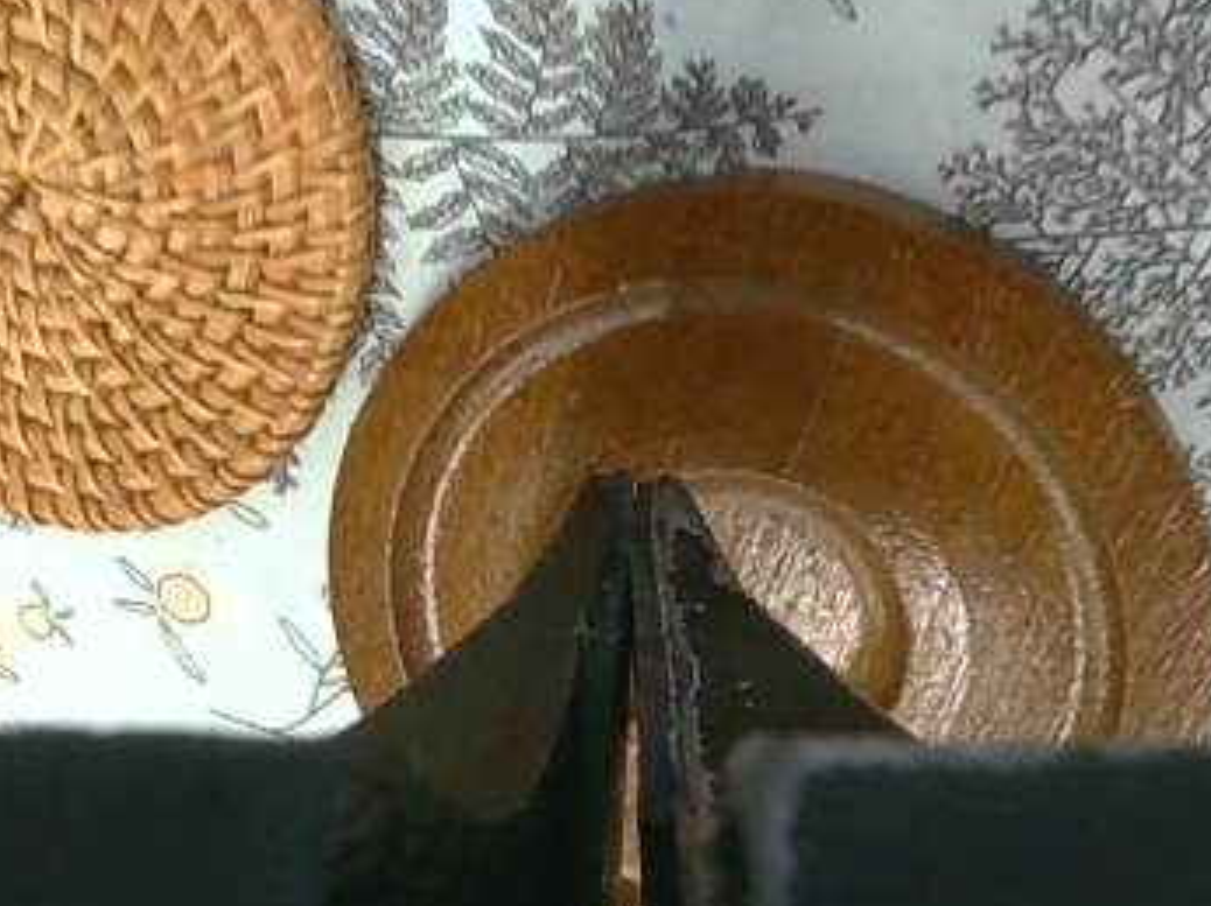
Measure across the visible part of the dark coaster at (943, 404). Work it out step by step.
Real span ≈ 9.9 cm
Edges: (353, 427), (1188, 471)
Apparent span = √((1188 − 353)² + (471 − 427)²) = 836 px
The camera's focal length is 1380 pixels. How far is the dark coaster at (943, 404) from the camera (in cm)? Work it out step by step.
Distance = focal length × real span ÷ apparent span = 1380 × 9.9 ÷ 836 = 16.3 cm
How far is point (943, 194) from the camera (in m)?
0.155
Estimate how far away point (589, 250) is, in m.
0.159
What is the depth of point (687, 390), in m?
0.160
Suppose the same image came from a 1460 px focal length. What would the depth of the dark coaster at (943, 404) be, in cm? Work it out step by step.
Distance = focal length × real span ÷ apparent span = 1460 × 9.9 ÷ 836 = 17.3 cm
